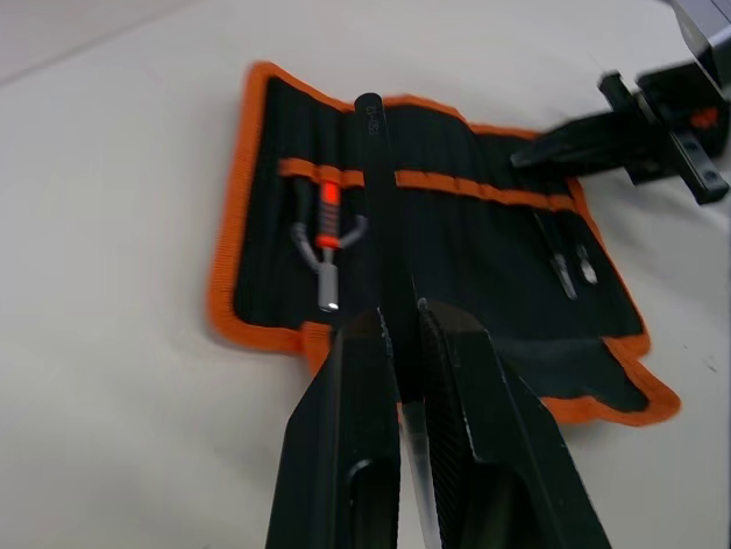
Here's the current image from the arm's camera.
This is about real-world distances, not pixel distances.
The straight-line distance between the point at (326, 141) and the point at (494, 126) is 10.6 cm.
The straight-line distance between the point at (508, 304) and the point at (474, 536) is 16.1 cm.
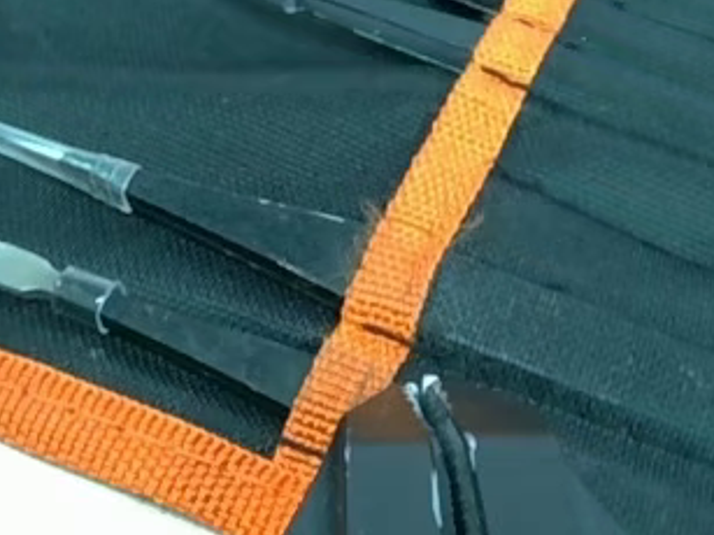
The straight-line distance between the point at (473, 338) and the point at (231, 387) is 2.9 cm.
The straight-line distance between the point at (56, 512) and the point at (98, 512) is 0.5 cm.
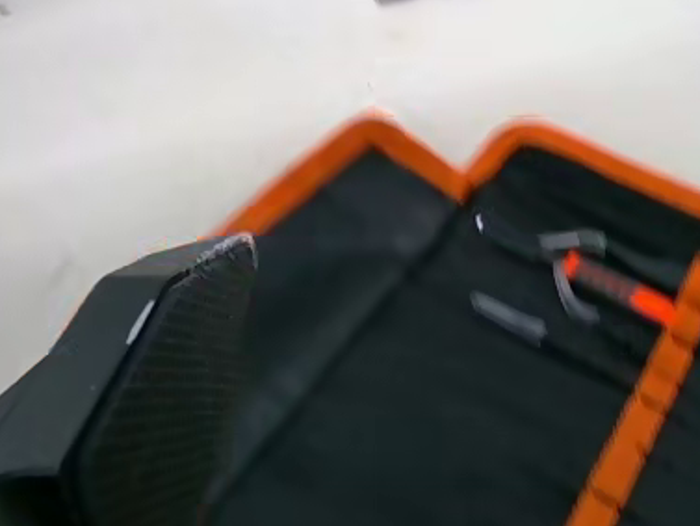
The straight-line distance between the point at (283, 186) and the point at (442, 504) is 11.7 cm.
The straight-line distance between the point at (554, 305) and the point at (329, 406) is 7.5 cm.
